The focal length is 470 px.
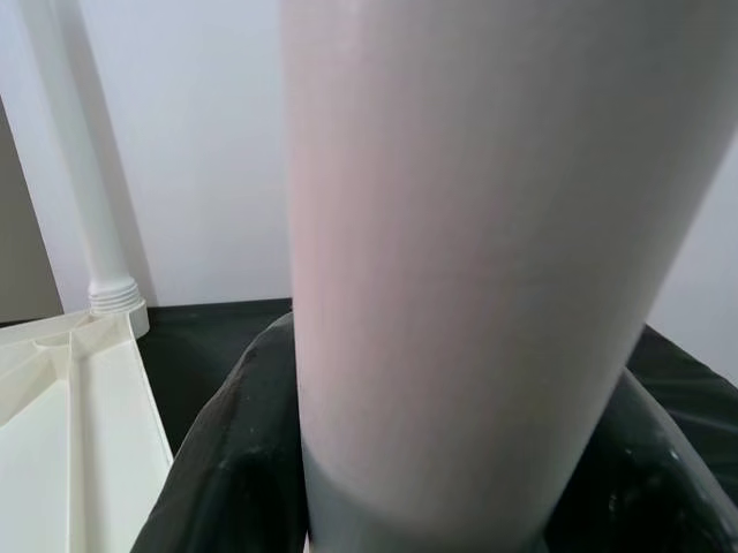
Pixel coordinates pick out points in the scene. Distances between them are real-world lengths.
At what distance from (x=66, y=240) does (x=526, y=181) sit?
57.0cm

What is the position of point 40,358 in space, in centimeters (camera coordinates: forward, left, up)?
(42.6, 30.2, -8.1)

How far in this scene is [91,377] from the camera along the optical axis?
395 mm

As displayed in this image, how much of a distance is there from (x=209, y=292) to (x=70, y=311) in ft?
0.533

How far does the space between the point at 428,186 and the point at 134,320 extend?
50.9cm

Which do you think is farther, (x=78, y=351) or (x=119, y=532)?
(x=78, y=351)

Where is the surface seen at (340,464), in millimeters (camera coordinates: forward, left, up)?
(57, 4, -24)

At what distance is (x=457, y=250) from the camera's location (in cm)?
5.0

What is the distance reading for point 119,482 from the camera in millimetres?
268

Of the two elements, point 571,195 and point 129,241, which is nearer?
point 571,195

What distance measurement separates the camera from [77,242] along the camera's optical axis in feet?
1.643

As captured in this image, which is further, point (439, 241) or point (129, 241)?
point (129, 241)

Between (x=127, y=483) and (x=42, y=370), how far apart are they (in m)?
0.212

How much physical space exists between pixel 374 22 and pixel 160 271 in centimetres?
51.6

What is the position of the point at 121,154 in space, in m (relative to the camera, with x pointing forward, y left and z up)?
(0.474, 0.253, 0.118)

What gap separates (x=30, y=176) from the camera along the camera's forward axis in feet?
1.571

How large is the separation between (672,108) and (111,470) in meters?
0.328

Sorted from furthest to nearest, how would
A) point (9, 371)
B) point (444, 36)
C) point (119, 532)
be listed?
point (9, 371) > point (119, 532) > point (444, 36)

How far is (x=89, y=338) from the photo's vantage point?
0.449m

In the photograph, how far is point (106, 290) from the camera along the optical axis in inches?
19.43

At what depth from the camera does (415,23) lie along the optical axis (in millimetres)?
41

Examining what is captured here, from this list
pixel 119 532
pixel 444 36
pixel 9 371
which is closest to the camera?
pixel 444 36

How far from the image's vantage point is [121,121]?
0.464m
